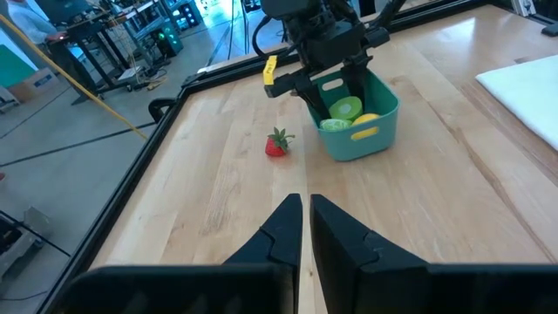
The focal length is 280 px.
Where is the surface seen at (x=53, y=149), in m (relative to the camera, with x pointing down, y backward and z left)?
(-0.115, -3.079, 2.507)

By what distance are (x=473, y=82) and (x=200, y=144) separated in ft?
1.491

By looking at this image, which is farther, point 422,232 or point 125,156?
point 125,156

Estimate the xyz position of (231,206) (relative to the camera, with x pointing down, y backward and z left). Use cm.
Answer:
(6.1, -37.4, 6.6)

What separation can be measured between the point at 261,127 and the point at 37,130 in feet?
15.493

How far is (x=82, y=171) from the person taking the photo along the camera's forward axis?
244.3cm

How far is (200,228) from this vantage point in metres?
0.361

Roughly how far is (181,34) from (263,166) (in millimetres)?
5661

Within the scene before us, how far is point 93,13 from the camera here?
11.166 feet

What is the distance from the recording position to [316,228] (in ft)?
0.299

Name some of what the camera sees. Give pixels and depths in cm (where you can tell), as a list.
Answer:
- small red strawberry (276, 143): 40.6 cm
- tub (366, 139): 34.0 cm
- lemon (366, 119)

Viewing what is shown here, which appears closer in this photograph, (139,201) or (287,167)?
(287,167)

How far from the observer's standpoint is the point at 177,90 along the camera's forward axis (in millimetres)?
3209

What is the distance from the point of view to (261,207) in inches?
13.99

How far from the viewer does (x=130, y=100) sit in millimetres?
3487

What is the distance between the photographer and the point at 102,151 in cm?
263.3

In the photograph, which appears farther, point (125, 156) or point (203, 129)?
point (125, 156)

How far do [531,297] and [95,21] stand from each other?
4379 millimetres
